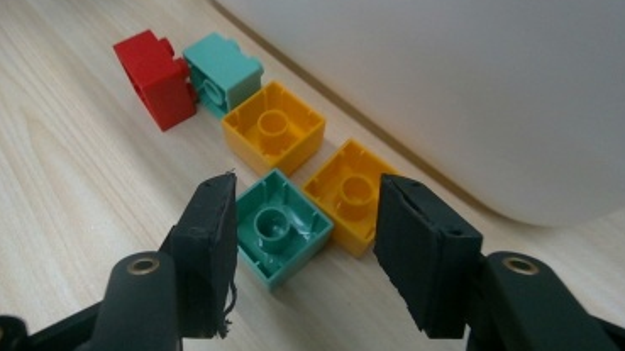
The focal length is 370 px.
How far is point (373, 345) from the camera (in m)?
0.132
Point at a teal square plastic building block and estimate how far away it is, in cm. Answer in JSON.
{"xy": [227, 72], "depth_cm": 15.4}
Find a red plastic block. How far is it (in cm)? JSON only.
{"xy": [158, 72], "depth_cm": 15.6}
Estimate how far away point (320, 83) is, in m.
0.190
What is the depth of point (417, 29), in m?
0.115
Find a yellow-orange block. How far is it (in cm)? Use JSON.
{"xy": [275, 128], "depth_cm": 15.9}
